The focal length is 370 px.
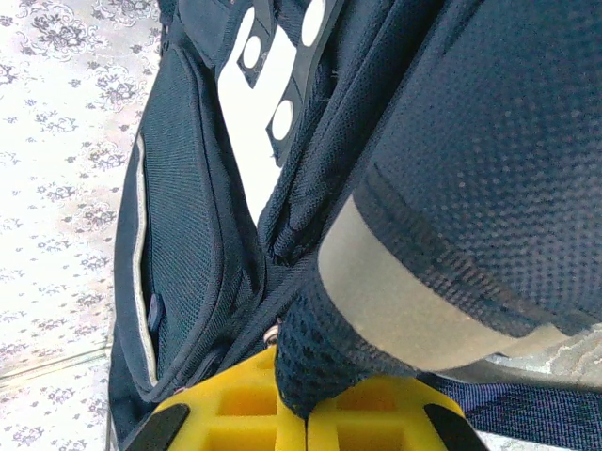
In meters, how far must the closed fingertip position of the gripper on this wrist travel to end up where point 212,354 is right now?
0.090

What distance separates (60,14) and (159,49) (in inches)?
4.29

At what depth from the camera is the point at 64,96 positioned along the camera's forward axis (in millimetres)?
456

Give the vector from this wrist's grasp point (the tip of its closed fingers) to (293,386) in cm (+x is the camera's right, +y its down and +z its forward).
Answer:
(-0.3, -0.8, -3.2)

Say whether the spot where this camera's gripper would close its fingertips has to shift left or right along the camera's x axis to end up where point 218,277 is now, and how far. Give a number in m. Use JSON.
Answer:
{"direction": "left", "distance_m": 0.037}

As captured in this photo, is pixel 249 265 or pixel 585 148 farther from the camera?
pixel 249 265

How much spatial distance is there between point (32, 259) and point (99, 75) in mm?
341

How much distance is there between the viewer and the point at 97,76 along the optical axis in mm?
460

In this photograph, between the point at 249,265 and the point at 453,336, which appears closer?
the point at 453,336

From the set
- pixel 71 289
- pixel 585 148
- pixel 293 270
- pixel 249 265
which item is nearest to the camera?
pixel 585 148

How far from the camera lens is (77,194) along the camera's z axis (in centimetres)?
56.1

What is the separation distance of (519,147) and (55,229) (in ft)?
2.252

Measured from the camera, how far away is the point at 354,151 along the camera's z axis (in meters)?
0.099

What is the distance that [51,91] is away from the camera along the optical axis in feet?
1.459

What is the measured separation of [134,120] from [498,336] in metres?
0.573

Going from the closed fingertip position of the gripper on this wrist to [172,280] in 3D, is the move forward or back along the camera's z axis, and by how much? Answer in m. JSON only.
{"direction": "forward", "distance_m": 0.103}

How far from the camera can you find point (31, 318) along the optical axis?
0.695 meters

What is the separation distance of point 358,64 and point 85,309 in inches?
33.00

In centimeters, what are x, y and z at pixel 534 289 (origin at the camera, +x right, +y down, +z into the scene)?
(2.9, 0.8, 4.5)

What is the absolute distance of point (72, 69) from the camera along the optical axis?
0.440 metres

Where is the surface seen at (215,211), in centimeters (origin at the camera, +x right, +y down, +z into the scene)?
(-4.0, -0.7, 17.1)

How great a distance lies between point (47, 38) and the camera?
15.96 inches

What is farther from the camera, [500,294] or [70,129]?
[70,129]

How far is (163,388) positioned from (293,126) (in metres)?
0.150

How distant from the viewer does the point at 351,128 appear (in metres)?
0.097

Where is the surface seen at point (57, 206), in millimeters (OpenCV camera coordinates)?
(-374, -30, 557)

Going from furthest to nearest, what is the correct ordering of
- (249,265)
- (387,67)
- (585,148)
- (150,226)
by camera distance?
(150,226)
(249,265)
(387,67)
(585,148)
